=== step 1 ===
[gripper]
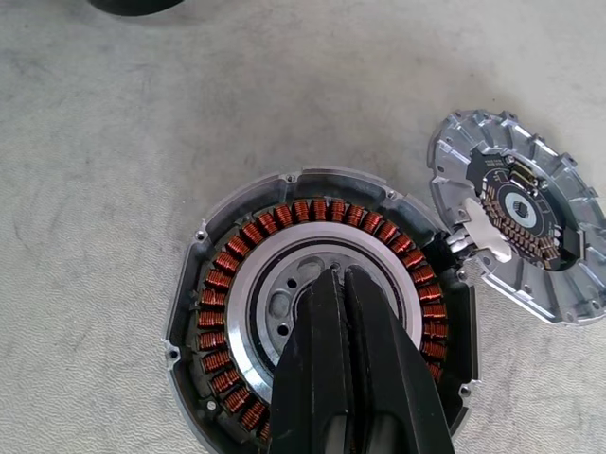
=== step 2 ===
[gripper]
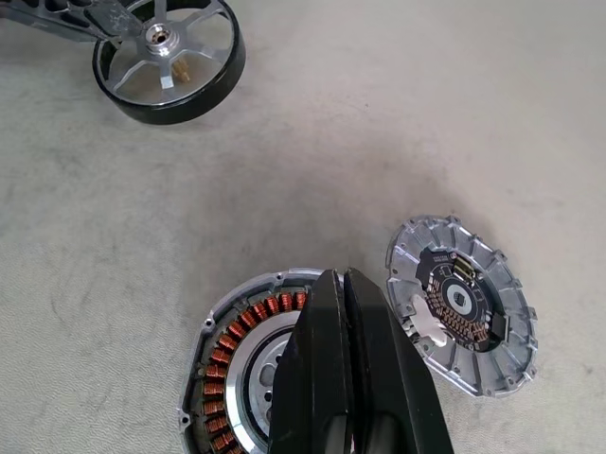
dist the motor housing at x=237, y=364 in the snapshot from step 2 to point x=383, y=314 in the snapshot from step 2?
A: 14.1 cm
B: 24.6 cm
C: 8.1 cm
C: 8.1 cm
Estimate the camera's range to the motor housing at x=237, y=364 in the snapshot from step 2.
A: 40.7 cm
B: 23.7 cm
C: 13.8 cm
C: 13.8 cm
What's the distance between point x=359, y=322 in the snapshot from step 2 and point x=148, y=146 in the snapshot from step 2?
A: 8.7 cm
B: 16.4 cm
B: 16.4 cm
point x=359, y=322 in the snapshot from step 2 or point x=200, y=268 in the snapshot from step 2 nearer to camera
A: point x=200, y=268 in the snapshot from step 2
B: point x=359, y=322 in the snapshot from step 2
B: point x=359, y=322 in the snapshot from step 2
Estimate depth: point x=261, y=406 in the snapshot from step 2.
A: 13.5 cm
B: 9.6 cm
A: 13.5 cm
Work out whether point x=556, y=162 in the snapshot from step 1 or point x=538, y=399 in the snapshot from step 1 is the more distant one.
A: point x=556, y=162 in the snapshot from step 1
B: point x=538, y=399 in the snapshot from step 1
A: point x=556, y=162 in the snapshot from step 1
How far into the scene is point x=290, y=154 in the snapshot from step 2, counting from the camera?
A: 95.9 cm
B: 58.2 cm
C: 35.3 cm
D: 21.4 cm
D: 21.4 cm
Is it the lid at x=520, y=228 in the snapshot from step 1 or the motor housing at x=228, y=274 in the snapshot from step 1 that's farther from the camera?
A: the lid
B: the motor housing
A: the lid
